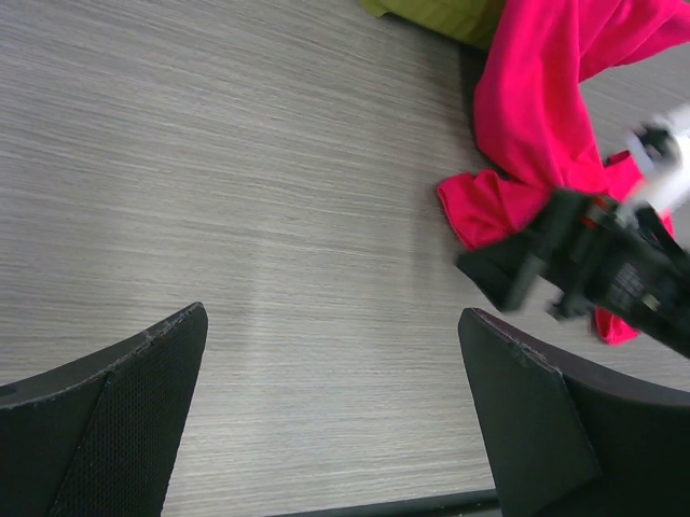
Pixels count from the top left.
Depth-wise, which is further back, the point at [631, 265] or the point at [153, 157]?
The point at [153, 157].
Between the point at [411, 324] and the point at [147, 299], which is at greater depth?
The point at [411, 324].
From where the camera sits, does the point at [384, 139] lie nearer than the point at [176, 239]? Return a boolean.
False
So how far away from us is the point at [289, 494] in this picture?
34.6 centimeters.
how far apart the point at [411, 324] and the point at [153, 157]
27.1 centimeters.
